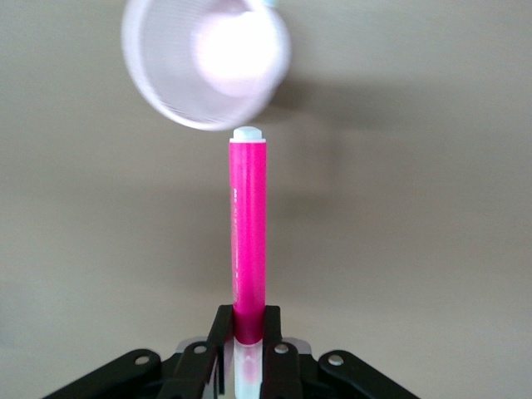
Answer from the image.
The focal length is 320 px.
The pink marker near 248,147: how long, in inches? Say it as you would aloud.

Four inches.

